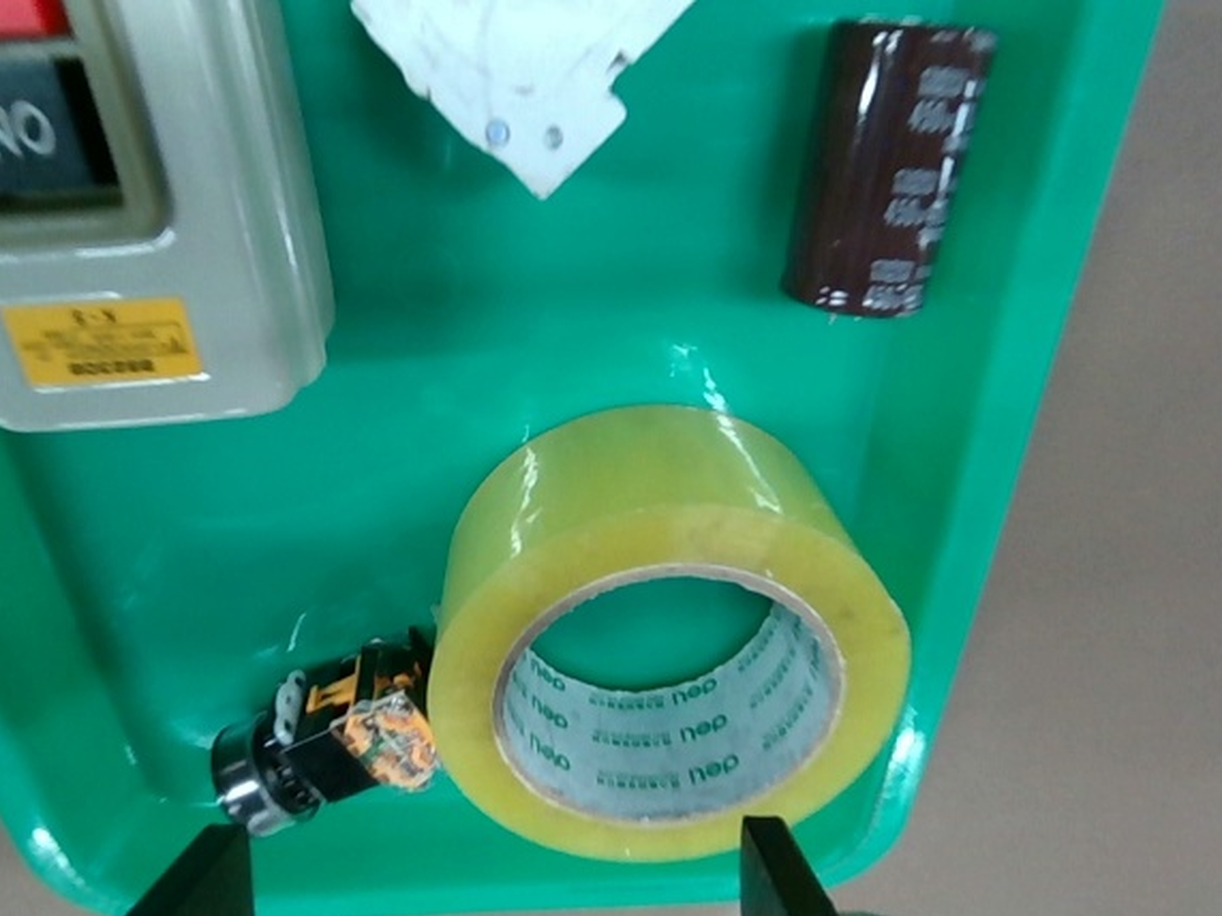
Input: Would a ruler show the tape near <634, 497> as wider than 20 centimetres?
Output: no
